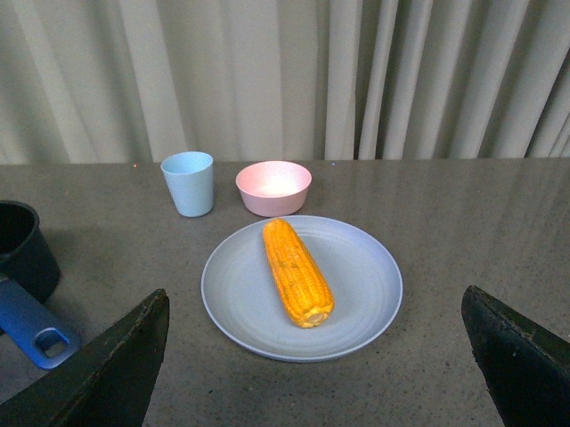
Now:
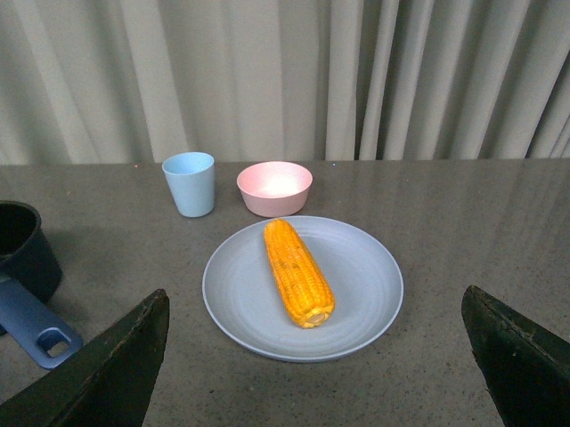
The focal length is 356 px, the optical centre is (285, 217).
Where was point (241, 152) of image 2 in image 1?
[240, 152]
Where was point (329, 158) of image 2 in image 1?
[328, 158]
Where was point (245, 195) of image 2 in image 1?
[244, 194]
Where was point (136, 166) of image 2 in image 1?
[135, 166]
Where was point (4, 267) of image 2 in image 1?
[1, 267]
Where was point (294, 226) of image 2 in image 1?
[293, 226]
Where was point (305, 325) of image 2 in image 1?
[304, 324]
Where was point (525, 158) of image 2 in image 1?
[524, 157]
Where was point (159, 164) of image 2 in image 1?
[158, 163]
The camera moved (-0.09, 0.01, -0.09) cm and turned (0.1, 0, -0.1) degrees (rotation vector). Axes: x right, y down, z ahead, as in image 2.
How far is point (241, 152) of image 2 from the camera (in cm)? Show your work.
In image 1: (240, 152)
Lens distortion: small
Corrected for the turn = (240, 152) rotated by (-0.1, 0, 0.1) degrees = (240, 153)
Disparity in x = 240 - 241 = -1 px, too small to triangulate
Estimated depth: about 72.7 cm
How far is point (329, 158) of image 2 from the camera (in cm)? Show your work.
In image 1: (328, 158)
Lens distortion: small
Corrected for the turn = (328, 158) rotated by (-0.1, 0, 0.1) degrees = (328, 159)
Disparity in x = 328 - 329 = -1 px, too small to triangulate
Estimated depth: about 72.9 cm
